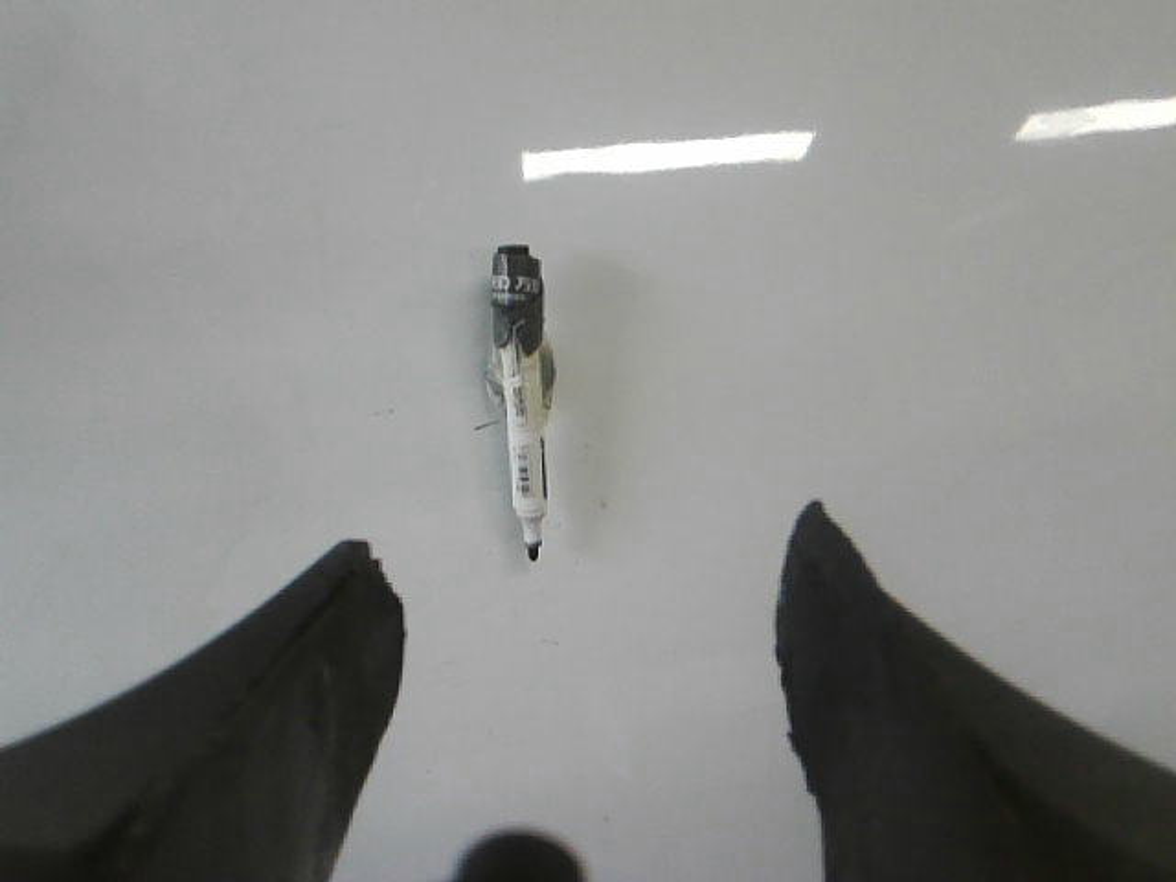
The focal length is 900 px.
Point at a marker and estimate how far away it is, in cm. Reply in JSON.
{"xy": [520, 377], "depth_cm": 36.0}
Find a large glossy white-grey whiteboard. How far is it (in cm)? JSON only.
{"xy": [908, 326], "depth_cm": 40.6}
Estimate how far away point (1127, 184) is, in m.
0.404
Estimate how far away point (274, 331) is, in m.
0.370
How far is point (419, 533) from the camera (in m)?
0.396
